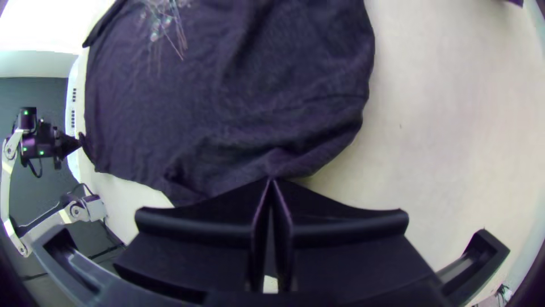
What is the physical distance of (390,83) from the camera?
5.00 inches

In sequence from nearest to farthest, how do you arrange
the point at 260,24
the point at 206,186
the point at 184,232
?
the point at 184,232, the point at 260,24, the point at 206,186

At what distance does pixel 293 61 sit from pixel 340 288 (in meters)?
0.149

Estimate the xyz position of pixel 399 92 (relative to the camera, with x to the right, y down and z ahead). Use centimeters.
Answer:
(9.7, -2.9, 12.5)

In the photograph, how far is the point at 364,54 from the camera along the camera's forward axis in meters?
0.125

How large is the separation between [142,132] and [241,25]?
0.200m

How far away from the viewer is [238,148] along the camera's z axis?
0.166 m

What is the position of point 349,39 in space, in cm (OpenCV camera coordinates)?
(5.8, -6.8, 12.8)

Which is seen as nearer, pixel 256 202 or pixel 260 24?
pixel 256 202

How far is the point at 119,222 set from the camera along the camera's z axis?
32.1 centimetres

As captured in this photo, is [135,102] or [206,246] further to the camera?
[135,102]

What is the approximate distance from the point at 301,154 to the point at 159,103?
0.188 m

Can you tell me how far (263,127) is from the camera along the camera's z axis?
0.158 m

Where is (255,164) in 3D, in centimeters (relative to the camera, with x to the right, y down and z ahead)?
(-1.5, 2.8, 16.0)

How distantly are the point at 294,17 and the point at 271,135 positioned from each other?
0.103 meters

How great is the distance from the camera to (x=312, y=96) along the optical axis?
0.465 feet

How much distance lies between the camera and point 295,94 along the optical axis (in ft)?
0.485

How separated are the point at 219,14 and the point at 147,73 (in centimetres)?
13.8

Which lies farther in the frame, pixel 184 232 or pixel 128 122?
pixel 128 122

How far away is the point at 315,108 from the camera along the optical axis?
0.141m

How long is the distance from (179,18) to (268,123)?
0.189m

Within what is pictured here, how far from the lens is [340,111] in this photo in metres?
0.133

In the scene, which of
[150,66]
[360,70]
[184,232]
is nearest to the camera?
[184,232]
